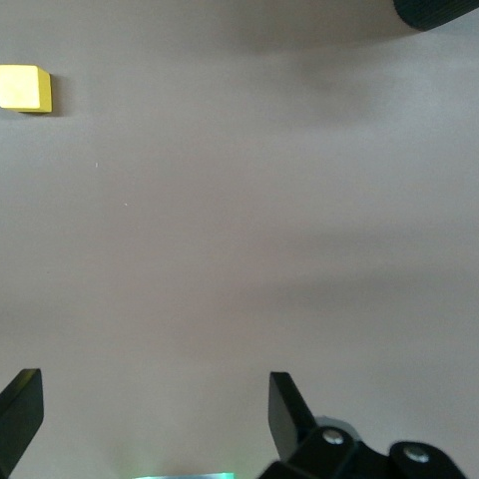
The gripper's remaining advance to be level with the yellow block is 0.32 m.
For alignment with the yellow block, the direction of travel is left.
